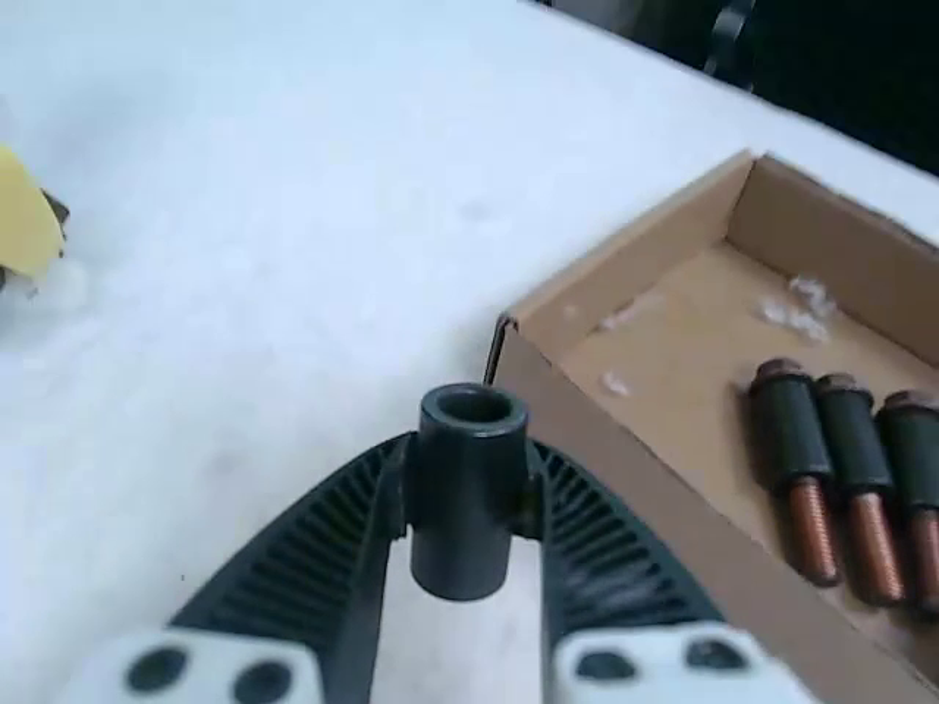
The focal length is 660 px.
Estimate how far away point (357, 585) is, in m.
0.091
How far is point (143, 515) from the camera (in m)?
0.185
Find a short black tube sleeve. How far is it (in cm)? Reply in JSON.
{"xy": [465, 519], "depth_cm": 12.2}
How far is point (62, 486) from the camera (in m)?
0.188
